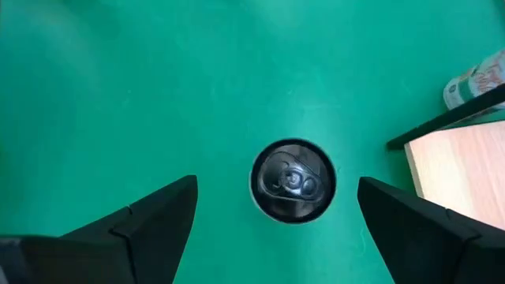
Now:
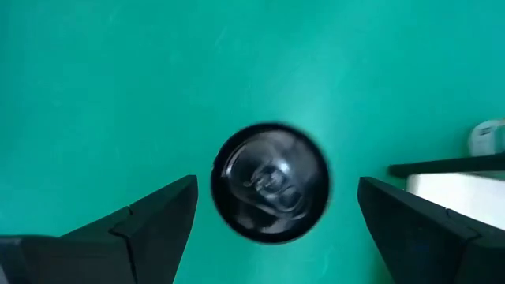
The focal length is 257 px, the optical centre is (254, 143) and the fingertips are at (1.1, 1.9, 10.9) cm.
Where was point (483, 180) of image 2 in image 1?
[462, 128]
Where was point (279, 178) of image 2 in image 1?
[297, 177]
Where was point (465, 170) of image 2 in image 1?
[446, 124]
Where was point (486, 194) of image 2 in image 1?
[468, 140]
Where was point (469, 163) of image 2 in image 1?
[448, 118]
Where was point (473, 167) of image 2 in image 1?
[452, 120]
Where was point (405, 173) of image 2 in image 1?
[400, 144]
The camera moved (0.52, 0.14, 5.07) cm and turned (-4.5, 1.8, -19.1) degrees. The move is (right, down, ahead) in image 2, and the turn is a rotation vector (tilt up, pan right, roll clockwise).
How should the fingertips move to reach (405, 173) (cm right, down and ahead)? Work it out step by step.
In image 1: (400, 144)
Lens distortion: small
Corrected for the turn = (400, 144) rotated by (4.5, -1.8, 19.1) degrees = (384, 170)
Parallax in x = 384 - 405 = -21 px
Pixels from centre = 384 - 254 = 130 px
Depth = (focal length × move right - pixels from centre × move ahead) / parallax = (257 × 0.52 - 130 × 5.07) / (-21) = (133.64 - 659.1) / (-21) = -525.46 / (-21) = 25.0 cm
Right of the camera = (x - centre x) × depth / focal length = (405 - 254) × 25.0 / 257 = 14.7 cm
Down from the camera = (y - centre y) × depth / focal length = (173 - 143) × 25.0 / 257 = 2.9 cm
Offset = (right, down, depth) - fingertips = (14.7, 2.9, 25.0) - (1.1, 1.9, 10.9) = (13.6, 1.0, 14.1) cm
Is that point where the fingertips would close? no
